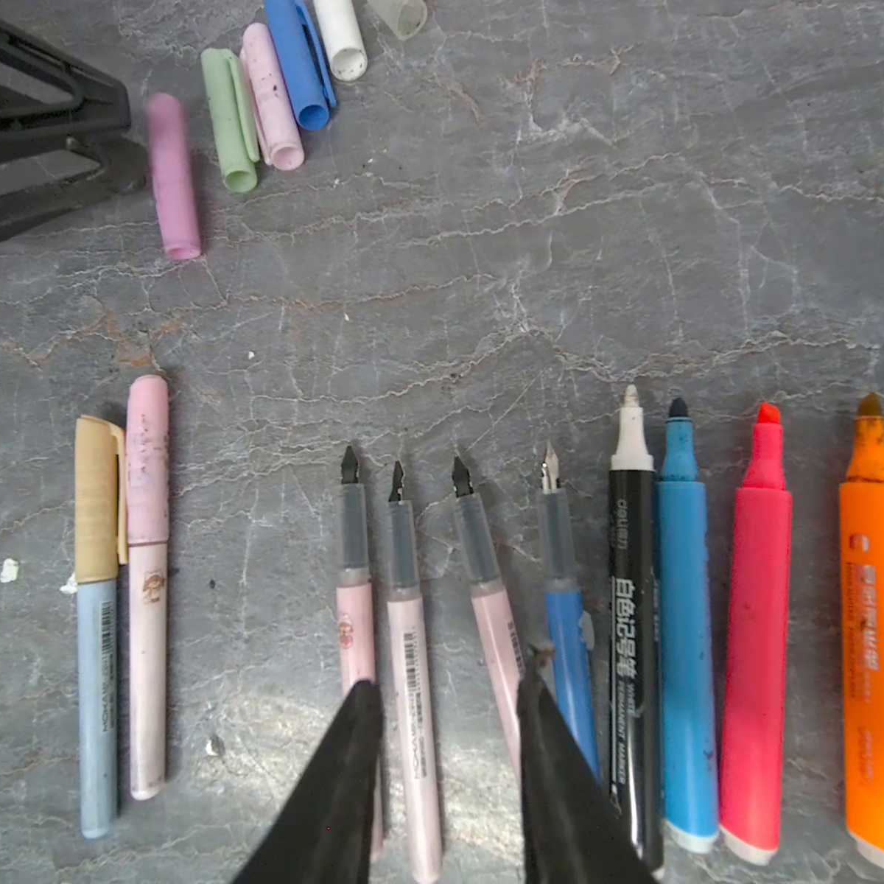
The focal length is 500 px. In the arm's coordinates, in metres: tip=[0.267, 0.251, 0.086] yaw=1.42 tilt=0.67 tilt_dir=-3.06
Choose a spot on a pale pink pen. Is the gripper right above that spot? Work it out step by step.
Pale pink pen: at (412, 672)
Spot straight below the gripper: (476, 640)
Gap right in the picture ≈ -0.021 m
Gap up in the picture ≈ -0.010 m
Picture right, in the arm's axes = (cos(yaw), sin(yaw)) = (cos(1.42), sin(1.42)) = (0.150, 0.989)
Picture up, in the arm's axes = (-sin(yaw), cos(yaw)) = (-0.989, 0.150)
Move = gap right * picture right + gap up * picture up = -0.021 * (0.150, 0.989) + (-0.010) * (-0.989, 0.150) = (0.007, -0.022) m
New position = tip + move = (0.267, 0.251) + (0.007, -0.022) = (0.274, 0.229) m
Distance to move = sqrt(0.007^2 + (-0.022)^2) = 0.023 m
Lined up (within 0.02 m)? 0.023 >= 0.02, so no
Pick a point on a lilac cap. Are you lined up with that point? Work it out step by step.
Lilac cap: at (174, 175)
Spot straight below the gripper: (476, 640)
Gap right in the picture ≈ -0.121 m
Gap up in the picture ≈ 0.161 m
Picture right, in the arm's axes = (cos(yaw), sin(yaw)) = (cos(1.42), sin(1.42)) = (0.150, 0.989)
Picture up, in the arm's axes = (-sin(yaw), cos(yaw)) = (-0.989, 0.150)
Move = gap right * picture right + gap up * picture up = -0.121 * (0.150, 0.989) + 0.161 * (-0.989, 0.150) = (-0.177, -0.096) m
New position = tip + move = (0.267, 0.251) + (-0.177, -0.096) = (0.090, 0.155) m
Distance to move = sqrt((-0.177)^2 + (-0.096)^2) = 0.201 m
Lined up (within 0.02 m)? 0.201 >= 0.02, so no
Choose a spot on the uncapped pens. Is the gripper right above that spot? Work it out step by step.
Uncapped pens: at (682, 612)
Spot straight below the gripper: (476, 640)
Gap right in the picture ≈ 0.061 m
Gap up in the picture ≈ 0.010 m
Picture right, in the arm's axes = (cos(yaw), sin(yaw)) = (cos(1.42), sin(1.42)) = (0.150, 0.989)
Picture up, in the arm's axes = (-sin(yaw), cos(yaw)) = (-0.989, 0.150)
Move = gap right * picture right + gap up * picture up = 0.061 * (0.150, 0.989) + 0.010 * (-0.989, 0.150) = (-0.001, 0.062) m
New position = tip + move = (0.267, 0.251) + (-0.001, 0.062) = (0.266, 0.313) m
Distance to move = sqrt((-0.001)^2 + 0.062^2) = 0.062 m
Lined up (within 0.02 m)? 0.062 >= 0.02, so no
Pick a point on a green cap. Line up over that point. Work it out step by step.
Green cap: at (229, 122)
Spot straight below the gripper: (476, 640)
Gap right in the picture ≈ -0.097 m
Gap up in the picture ≈ 0.178 m
Picture right, in the arm's axes = (cos(yaw), sin(yaw)) = (cos(1.42), sin(1.42)) = (0.150, 0.989)
Picture up, in the arm's axes = (-sin(yaw), cos(yaw)) = (-0.989, 0.150)
Move = gap right * picture right + gap up * picture up = -0.097 * (0.150, 0.989) + 0.178 * (-0.989, 0.150) = (-0.191, -0.069) m
New position = tip + move = (0.267, 0.251) + (-0.191, -0.069) = (0.076, 0.182) m
Distance to move = sqrt((-0.191)^2 + (-0.069)^2) = 0.203 m
Lined up before moving (within 0.02 m)? 0.203 >= 0.02, so no
